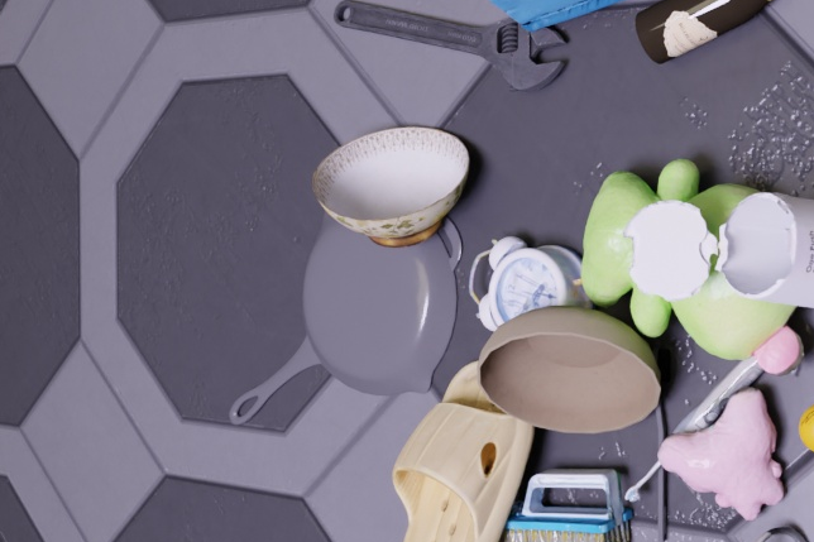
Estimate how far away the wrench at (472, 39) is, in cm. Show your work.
Edge pixels: (339, 25), (566, 64)
True span across the view ≈ 21.2 cm
Span in the image = √((566 − 339)² + (64 − 25)²) = 230 px
Focal length ≈ 1160 px
Distance = focal length × true span / span in the image = 1160 × 21.2 / 230 = 106.9 cm
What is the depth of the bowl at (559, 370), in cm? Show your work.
Edge pixels: (479, 370), (658, 370)
True span across the view ≈ 14.8 cm
Span in the image = 658 − 479 = 179 px
Distance = focal length × true span / span in the image = 1160 × 14.8 / 179 = 95.9 cm
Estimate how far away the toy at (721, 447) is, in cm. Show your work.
Edge pixels: (660, 463), (764, 397)
True span across the view ≈ 9.9 cm
Span in the image = √((764 − 660)² + (463 − 397)²) = 123 px
Distance = focal length × true span / span in the image = 1160 × 9.9 / 123 = 93.4 cm
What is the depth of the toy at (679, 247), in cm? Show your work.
Edge pixels: (595, 303), (788, 305)
True span across the view ≈ 15.2 cm
Span in the image = √((788 − 595)² + (305 − 303)²) = 193 px
Distance = focal length × true span / span in the image = 1160 × 15.2 / 193 = 91.4 cm
